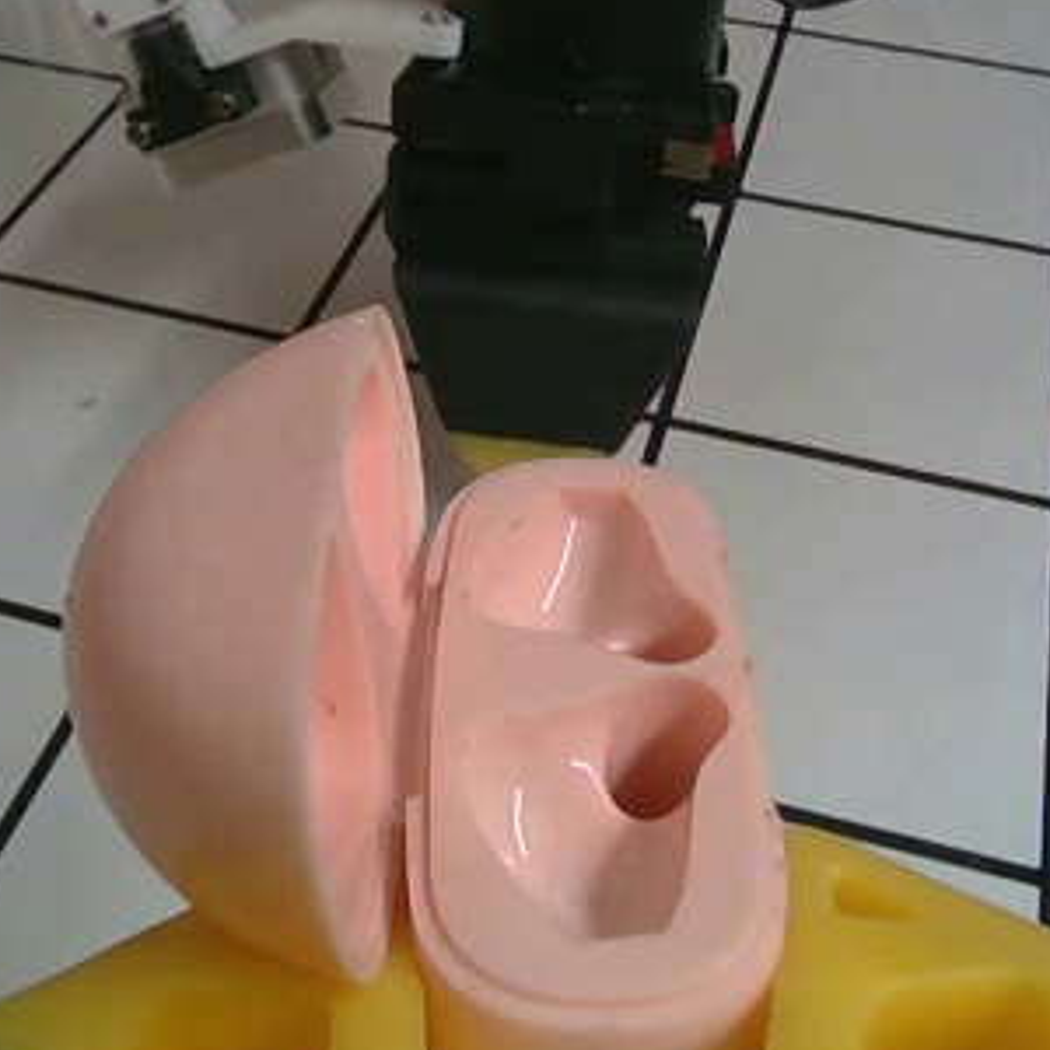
<question>Could you estimate how far the charging case is from the camera?
(A) 13 inches
(B) 2 inches
(C) 3 inches
(D) 6 inches</question>
<answer>C</answer>
<question>Could a parallel gripper set to 4 inches close around the charging case?
(A) No
(B) Yes</question>
<answer>B</answer>
